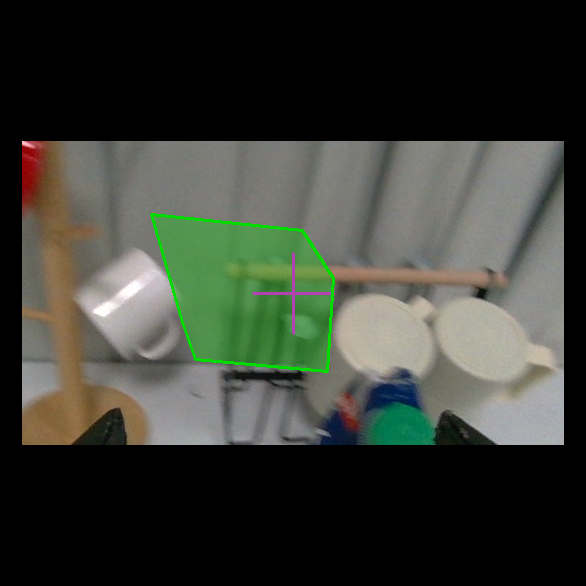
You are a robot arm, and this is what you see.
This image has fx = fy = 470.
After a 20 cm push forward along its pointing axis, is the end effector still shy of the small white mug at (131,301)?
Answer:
yep
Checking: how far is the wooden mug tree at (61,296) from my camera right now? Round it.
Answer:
34 cm
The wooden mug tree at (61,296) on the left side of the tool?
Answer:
yep
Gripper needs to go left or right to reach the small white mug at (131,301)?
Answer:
left
